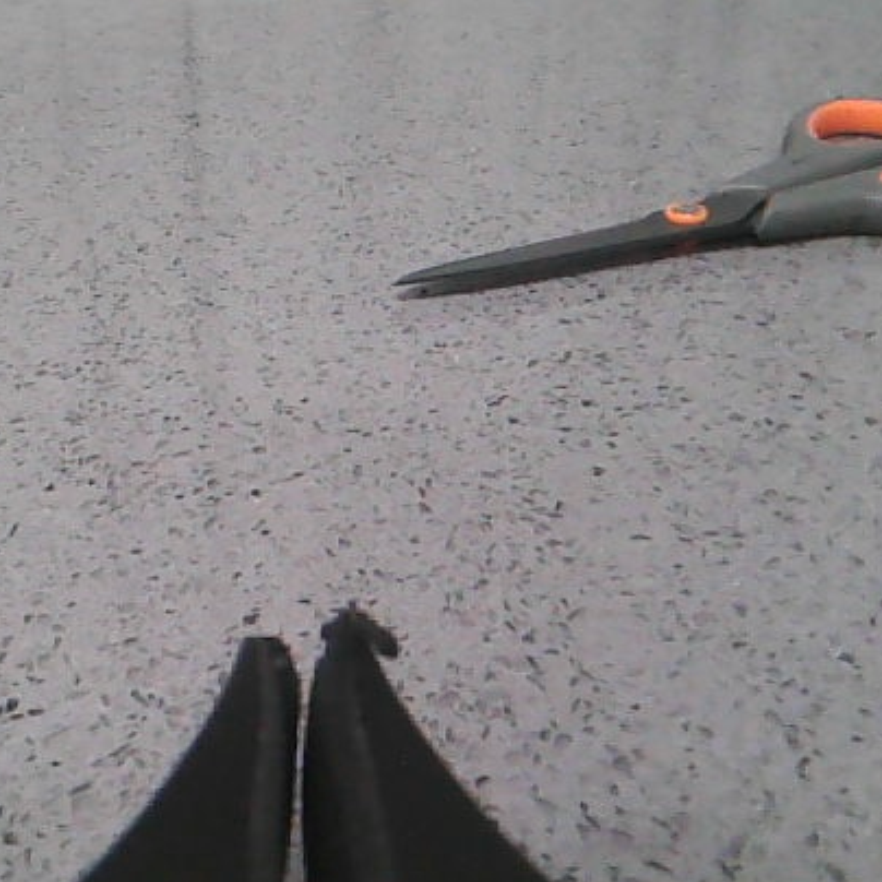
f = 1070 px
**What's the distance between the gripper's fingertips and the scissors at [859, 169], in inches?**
approx. 10.4in

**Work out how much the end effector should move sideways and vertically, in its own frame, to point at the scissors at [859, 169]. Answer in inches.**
right: 6.2in / up: 1.1in

